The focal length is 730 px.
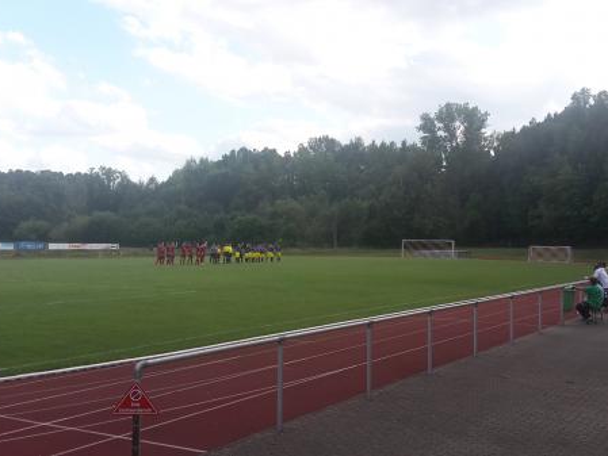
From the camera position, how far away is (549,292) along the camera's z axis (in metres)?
18.7

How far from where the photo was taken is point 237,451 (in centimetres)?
707

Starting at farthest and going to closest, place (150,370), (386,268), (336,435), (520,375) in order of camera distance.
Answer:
1. (386,268)
2. (520,375)
3. (336,435)
4. (150,370)

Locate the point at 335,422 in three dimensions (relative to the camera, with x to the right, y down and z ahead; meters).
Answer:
(0.35, 2.18, 8.16)

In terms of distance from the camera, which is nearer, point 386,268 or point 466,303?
point 466,303

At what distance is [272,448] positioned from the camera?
717 centimetres

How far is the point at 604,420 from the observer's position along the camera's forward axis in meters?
8.50

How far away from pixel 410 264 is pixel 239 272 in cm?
1861

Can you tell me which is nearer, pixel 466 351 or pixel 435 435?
pixel 435 435

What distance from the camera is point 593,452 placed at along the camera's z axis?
7.20 meters

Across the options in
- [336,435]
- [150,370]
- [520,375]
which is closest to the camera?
[150,370]

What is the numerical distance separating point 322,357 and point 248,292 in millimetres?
13779

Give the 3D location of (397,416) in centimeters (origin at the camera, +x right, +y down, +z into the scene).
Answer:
(109, 220, 852)

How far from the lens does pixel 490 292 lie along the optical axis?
27.8 meters

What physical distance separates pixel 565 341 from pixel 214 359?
25.5ft

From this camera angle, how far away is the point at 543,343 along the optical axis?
14.6 metres

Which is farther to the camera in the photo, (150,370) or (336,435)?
(336,435)

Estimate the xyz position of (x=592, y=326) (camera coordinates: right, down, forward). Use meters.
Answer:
(6.96, 2.38, 17.64)

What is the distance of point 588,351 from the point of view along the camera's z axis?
45.2 feet

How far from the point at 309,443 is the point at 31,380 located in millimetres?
5227

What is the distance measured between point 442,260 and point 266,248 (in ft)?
55.1

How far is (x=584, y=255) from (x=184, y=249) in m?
41.8

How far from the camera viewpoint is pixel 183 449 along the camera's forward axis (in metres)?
7.24
